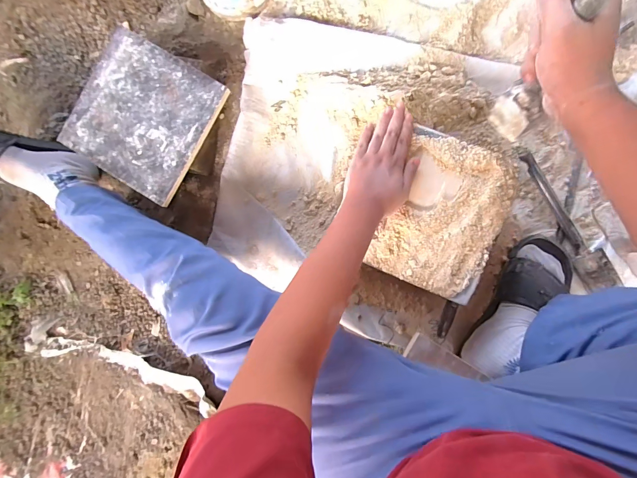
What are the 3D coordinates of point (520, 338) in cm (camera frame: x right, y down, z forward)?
(31.5, 15.5, 48.9)

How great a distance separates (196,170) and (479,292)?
24.01 inches

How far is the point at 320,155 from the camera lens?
0.645 m

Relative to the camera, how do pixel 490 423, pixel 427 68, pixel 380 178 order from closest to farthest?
pixel 490 423
pixel 380 178
pixel 427 68

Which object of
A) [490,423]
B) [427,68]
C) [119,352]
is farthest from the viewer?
[119,352]

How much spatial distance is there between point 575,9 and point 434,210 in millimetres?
271

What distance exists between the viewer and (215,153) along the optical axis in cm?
69.2

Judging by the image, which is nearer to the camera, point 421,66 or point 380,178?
point 380,178

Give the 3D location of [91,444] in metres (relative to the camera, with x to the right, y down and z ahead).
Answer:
(-0.496, 0.448, 0.686)

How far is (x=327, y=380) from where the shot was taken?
40.3cm

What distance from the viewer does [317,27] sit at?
0.624m

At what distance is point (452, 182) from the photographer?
50.0cm

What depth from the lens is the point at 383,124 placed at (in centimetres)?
50.4

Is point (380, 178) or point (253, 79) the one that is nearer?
point (380, 178)

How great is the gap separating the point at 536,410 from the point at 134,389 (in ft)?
2.407

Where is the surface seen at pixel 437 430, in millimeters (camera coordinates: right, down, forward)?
(142, 228, 374)

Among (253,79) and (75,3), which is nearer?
(253,79)

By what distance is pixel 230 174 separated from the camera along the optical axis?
66.7 centimetres

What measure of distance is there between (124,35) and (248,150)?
11.93 inches

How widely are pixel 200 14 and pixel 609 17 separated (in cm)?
70.4

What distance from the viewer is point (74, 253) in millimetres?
717

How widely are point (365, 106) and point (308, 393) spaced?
0.519 metres

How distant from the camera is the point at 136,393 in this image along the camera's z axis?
67.8 cm
